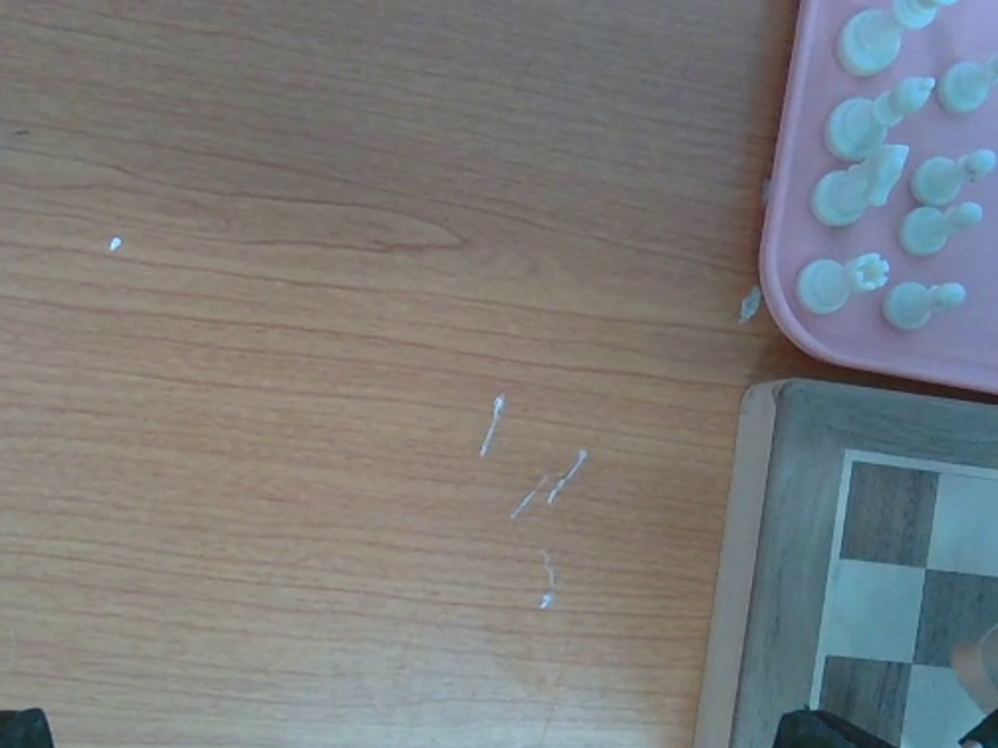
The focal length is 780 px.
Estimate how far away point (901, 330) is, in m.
0.260
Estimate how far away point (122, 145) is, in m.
0.234
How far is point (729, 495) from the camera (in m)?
0.260
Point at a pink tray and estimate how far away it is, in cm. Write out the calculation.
Location: (985, 346)
Endpoints: (904, 44), (904, 375)
Span in the image = 375 - 44 = 331 px
Real span: about 11.1 cm
Depth = focal length * real span / span in the image = 780 * 11.1 / 331 = 26.2 cm
